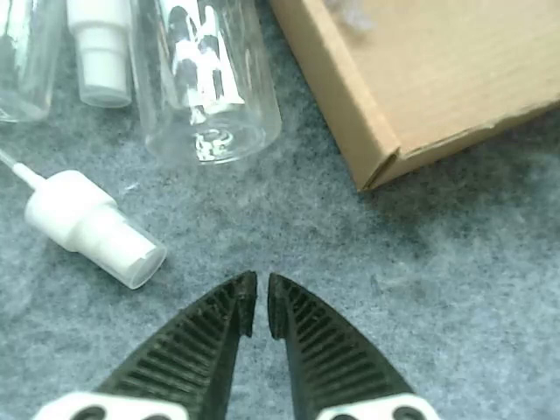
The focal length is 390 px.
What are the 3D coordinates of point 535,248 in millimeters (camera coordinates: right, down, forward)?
(85, 13, 137)

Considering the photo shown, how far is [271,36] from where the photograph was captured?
150 millimetres

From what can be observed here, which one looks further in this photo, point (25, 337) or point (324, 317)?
point (25, 337)

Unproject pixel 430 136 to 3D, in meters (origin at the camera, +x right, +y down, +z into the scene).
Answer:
(0.050, -0.027, 0.142)

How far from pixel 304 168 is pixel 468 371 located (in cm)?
8.9

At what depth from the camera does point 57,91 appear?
5.88 inches

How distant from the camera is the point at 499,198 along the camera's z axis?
0.457 ft

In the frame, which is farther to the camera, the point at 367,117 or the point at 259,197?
the point at 259,197

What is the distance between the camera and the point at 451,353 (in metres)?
0.134

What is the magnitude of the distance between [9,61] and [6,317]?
0.092 m

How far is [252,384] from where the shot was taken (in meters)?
0.134

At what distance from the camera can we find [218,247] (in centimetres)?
14.1

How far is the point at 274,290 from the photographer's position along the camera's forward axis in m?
0.118

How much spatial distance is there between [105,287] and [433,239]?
4.59 inches

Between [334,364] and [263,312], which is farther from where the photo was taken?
[263,312]

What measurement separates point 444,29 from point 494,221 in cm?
7.3

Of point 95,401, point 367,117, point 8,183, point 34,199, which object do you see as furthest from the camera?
point 8,183

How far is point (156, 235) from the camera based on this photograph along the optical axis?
0.142 meters

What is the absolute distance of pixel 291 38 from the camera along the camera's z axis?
140mm

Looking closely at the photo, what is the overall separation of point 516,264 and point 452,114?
0.057 metres

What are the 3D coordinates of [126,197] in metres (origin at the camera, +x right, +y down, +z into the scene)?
(-0.060, -0.005, 0.144)

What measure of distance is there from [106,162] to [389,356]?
0.122m

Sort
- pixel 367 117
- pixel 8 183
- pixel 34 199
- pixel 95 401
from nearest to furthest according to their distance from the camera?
pixel 95 401 → pixel 367 117 → pixel 34 199 → pixel 8 183
